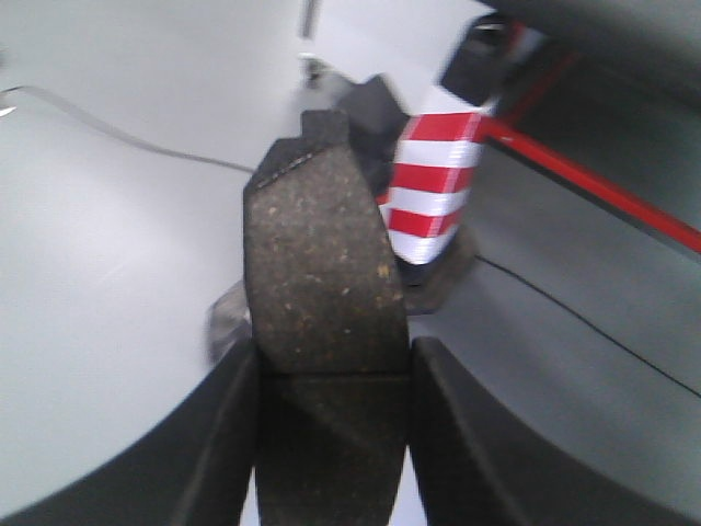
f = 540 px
Compute the norm of the vector from the surface at (197, 78) to the surface at (50, 330). (Unit: cm) A rough figure will do. Number only.

101

Please tell me the depth of the surface at (197, 78) as seen from the camera. (Unit: cm) A rough figure will do. Number only.

182

Going by depth from the camera, is the surface at (102, 141) the nearer one relative to the surface at (121, 498)?

No.

How far is the surface at (457, 248) located from the surface at (121, 498)? (Unit: cm) A rough figure will do. Number only.

145

i need the depth for the surface at (50, 330)
(Unit: cm) A rough figure will do. Number only.

113

